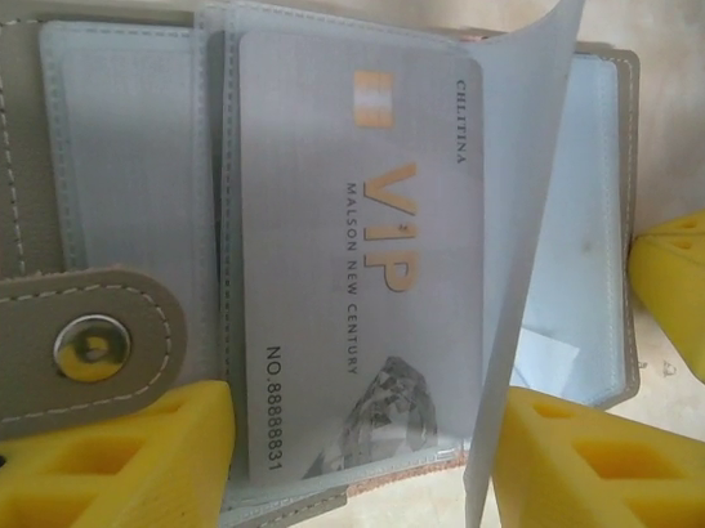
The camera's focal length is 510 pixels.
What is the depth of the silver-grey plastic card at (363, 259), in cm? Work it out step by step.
Actual size ≈ 8.3 cm
Edge pixels: (359, 42), (367, 466)
Size in pixels = √((367 − 359)² + (466 − 42)²) = 424 px
Distance = focal length × actual size ÷ size in pixels = 510 × 8.3 ÷ 424 = 10.0 cm
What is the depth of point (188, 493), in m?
0.07
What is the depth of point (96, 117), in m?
0.08
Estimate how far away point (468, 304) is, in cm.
10.8
